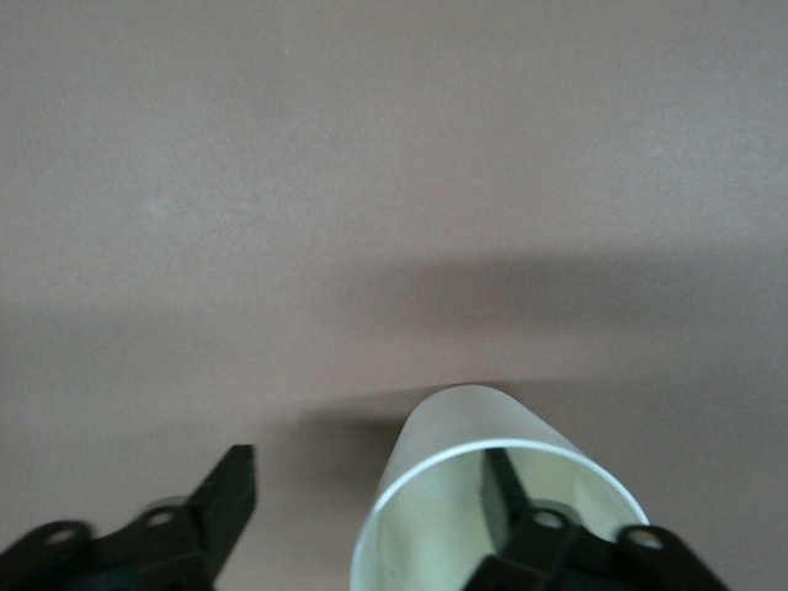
### In your own frame, how far and which ways do you need to move to touch the cup located at column 422, row 541?
right by 2.0 cm, down by 2.8 cm, forward by 1.0 cm

